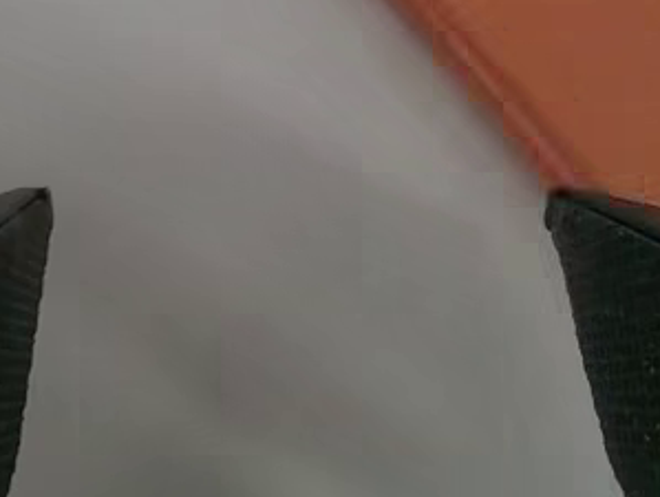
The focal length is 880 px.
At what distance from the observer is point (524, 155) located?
6.06 inches

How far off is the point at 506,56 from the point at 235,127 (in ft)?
0.161

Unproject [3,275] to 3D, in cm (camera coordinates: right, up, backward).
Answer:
(-3.1, -0.3, -8.1)

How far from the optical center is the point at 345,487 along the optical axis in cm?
10.7

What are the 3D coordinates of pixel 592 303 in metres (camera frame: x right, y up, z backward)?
(0.027, -0.005, -0.097)

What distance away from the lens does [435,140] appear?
0.155m

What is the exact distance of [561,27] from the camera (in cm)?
16.0

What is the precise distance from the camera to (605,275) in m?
0.094

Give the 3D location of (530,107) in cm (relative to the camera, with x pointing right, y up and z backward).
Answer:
(3.4, 2.4, -15.1)

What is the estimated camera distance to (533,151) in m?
0.151

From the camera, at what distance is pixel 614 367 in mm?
93

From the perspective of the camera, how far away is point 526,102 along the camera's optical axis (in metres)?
0.152

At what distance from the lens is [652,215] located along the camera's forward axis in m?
0.090
